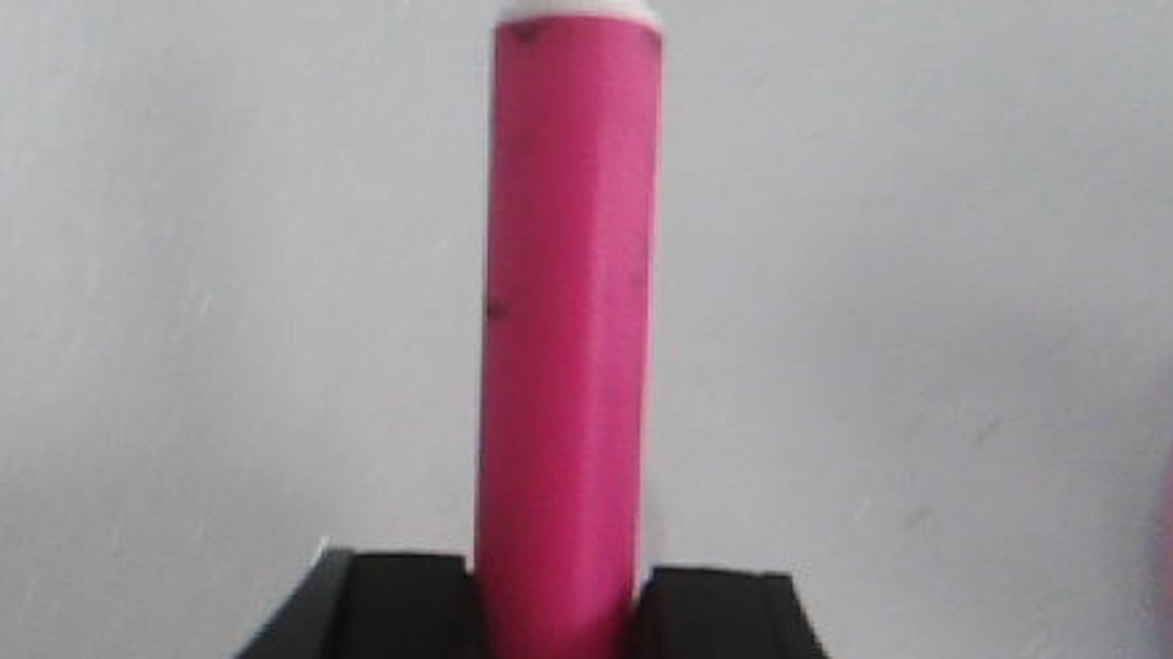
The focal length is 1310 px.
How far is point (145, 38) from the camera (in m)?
0.185
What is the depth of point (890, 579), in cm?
19.8
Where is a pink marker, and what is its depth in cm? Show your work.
Pixel: (574, 41)
Endpoints: (477, 512), (635, 518)
Size in pixels = √((635 − 477)² + (518 − 512)²) = 158 px
Actual size ≈ 1.3 cm
Depth = focal length × actual size ÷ size in pixels = 1310 × 1.3 ÷ 158 = 10.8 cm
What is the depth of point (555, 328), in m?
0.106
